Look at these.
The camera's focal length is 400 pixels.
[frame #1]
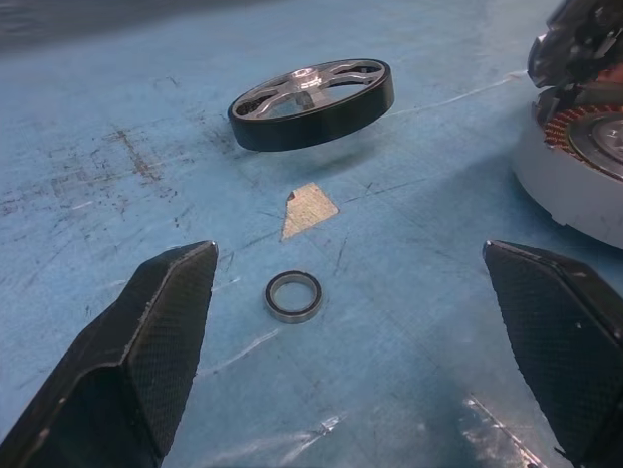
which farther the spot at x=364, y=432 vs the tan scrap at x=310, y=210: tan scrap at x=310, y=210
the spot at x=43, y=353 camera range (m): 0.12
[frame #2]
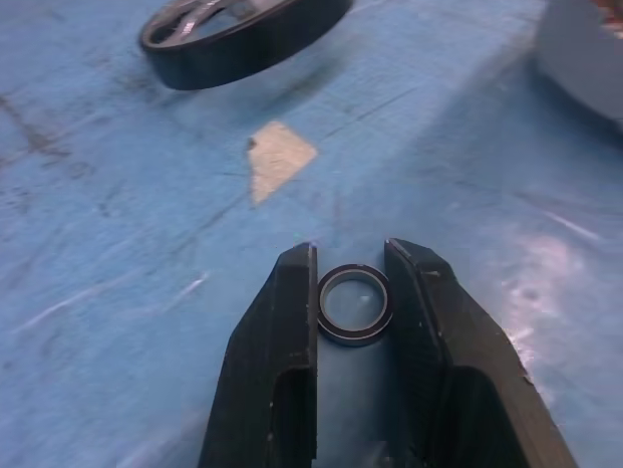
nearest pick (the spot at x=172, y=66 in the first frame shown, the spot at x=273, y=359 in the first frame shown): spot at x=273, y=359 in the first frame shown
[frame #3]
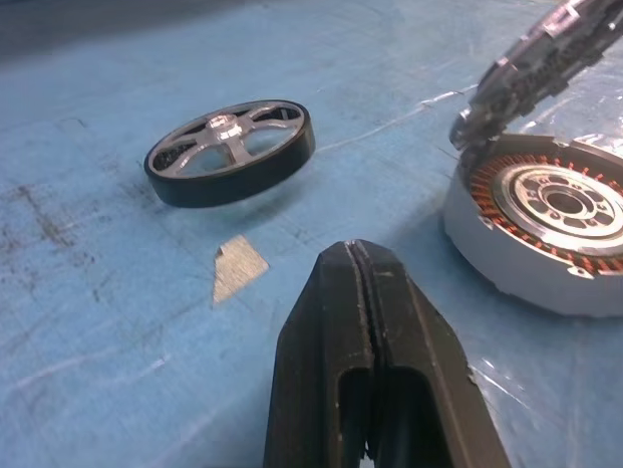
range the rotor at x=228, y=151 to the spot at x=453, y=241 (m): 0.11
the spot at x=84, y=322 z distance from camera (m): 0.14
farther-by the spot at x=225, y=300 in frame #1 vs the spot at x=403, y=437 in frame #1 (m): 0.03
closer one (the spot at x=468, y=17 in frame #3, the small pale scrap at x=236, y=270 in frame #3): small pale scrap at x=236, y=270 in frame #3
